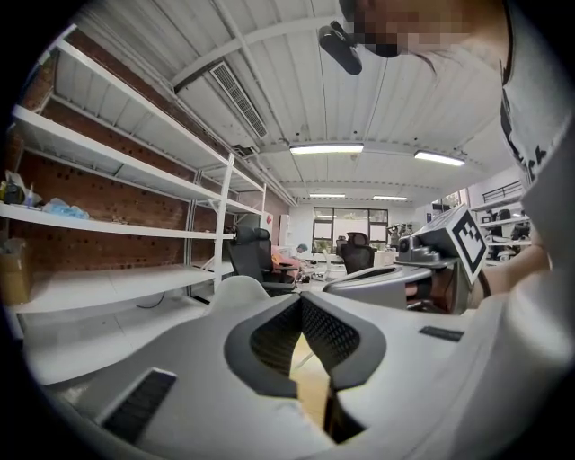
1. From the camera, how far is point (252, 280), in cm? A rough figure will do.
80
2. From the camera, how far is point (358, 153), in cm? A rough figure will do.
225
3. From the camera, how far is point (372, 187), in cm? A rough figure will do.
343
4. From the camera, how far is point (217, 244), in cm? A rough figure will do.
126
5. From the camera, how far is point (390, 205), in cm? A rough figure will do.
422
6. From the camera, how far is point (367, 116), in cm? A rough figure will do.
140
